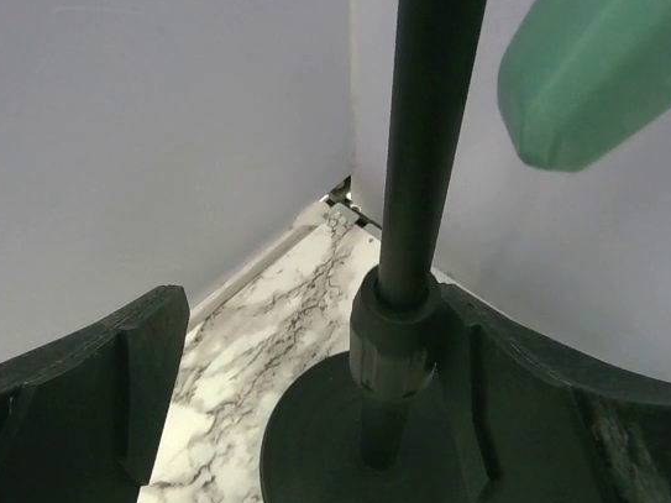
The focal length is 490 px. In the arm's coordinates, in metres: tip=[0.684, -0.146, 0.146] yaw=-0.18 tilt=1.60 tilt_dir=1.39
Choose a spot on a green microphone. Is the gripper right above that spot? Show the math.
Green microphone: pixel (614, 40)
Spot straight below the gripper: (329, 423)
Error right in the image ≈ 0.050 m
Error up in the image ≈ -0.027 m (measured parallel to the ground, though from here the point appears above the landing spot)
Image right, in the arm's axes = (cos(yaw), sin(yaw)) = (cos(-0.18), sin(-0.18)) = (0.984, -0.179)
Image up, in the arm's axes = (-sin(yaw), cos(yaw)) = (0.179, 0.984)
Move = error right · image right + error up · image up = 0.050 · (0.984, -0.179) + (-0.027) · (0.179, 0.984) = (0.044, -0.036) m
Goal = tip + move = (0.684, -0.146) + (0.044, -0.036) = (0.728, -0.182) m
Length of the move = √(0.044² + (-0.036)²) = 0.057 m
Lined up (within 0.02 m)? 0.057 ≥ 0.02, so no
